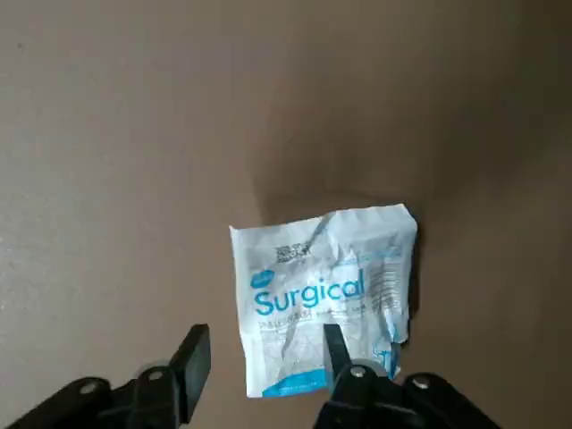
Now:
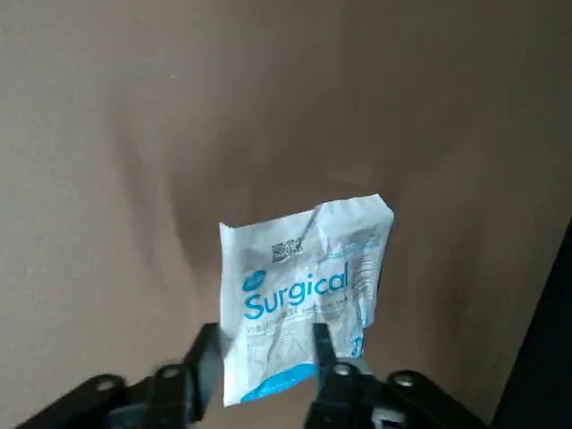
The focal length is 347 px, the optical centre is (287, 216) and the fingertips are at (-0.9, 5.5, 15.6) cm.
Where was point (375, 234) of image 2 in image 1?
[396, 243]
